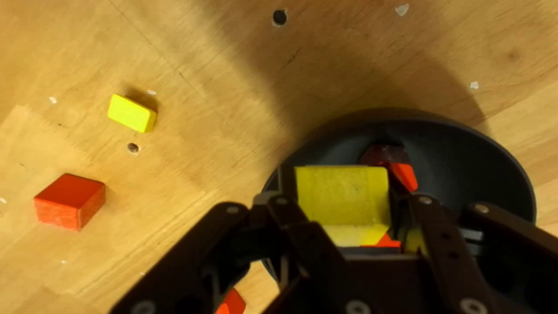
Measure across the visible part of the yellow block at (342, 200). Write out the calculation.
Actual span: about 3.7 cm
Edge pixels: (341, 166), (345, 246)
Span in the image = sqrt((345 - 341)^2 + (246 - 166)^2) = 80 px
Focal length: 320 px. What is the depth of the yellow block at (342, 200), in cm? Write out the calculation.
Distance from the camera = focal length * actual span / span in the image = 320 * 3.7 / 80 = 14.8 cm
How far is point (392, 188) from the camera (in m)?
0.145
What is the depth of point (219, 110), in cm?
24.4
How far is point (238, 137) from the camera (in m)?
0.254
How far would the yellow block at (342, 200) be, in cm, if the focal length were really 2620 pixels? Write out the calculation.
Distance from the camera = focal length * actual span / span in the image = 2620 * 3.7 / 80 = 121.2 cm
